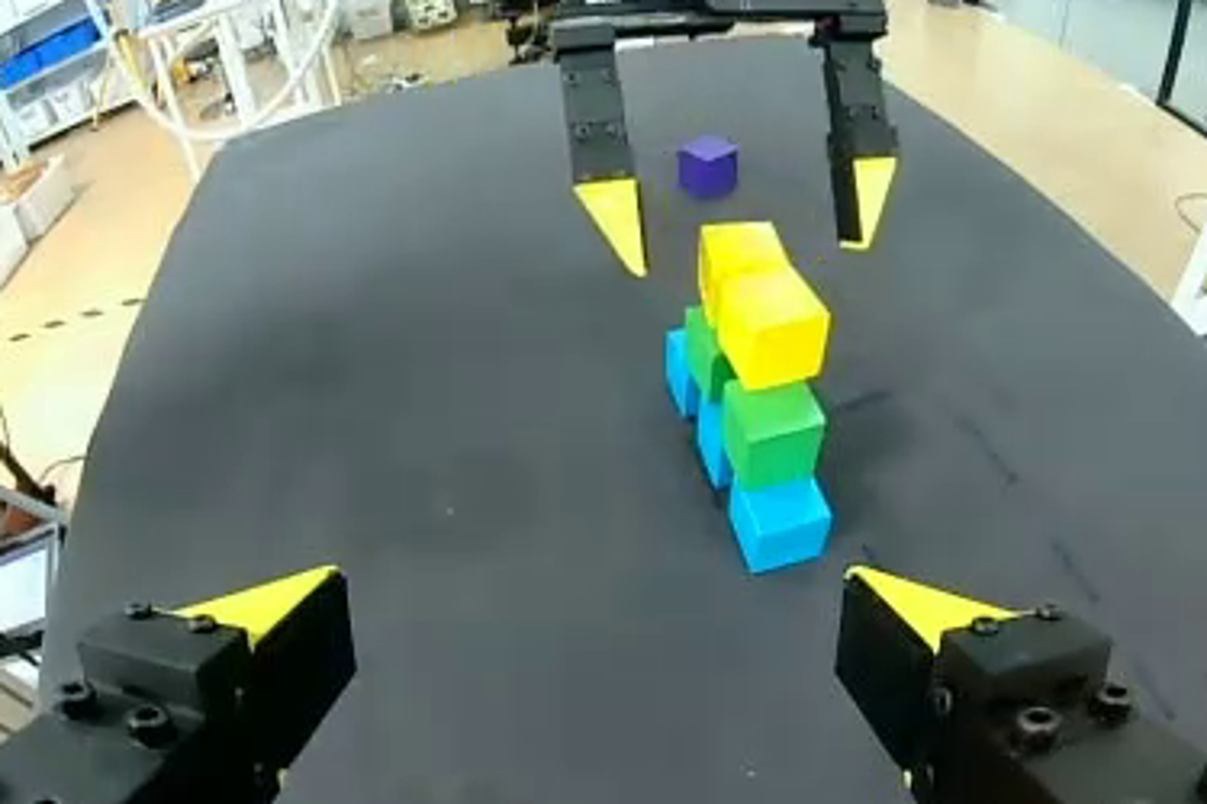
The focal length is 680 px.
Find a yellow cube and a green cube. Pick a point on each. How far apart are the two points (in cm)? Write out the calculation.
Yellow cube: at (774, 316), depth ≈ 22.6 cm
Green cube: at (774, 429), depth ≈ 22.8 cm
Gap in the image plane ≈ 3.9 cm
Depth gap = 22.8 - 22.6 = 0.2 cm
Distance = √(gap in the image plane² + depth gap²) = √(3.9² + 0.2²) = 3.9 cm
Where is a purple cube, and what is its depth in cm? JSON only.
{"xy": [709, 162], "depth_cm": 43.8}
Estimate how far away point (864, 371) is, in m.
0.326
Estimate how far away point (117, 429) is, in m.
0.321
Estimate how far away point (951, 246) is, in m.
0.401
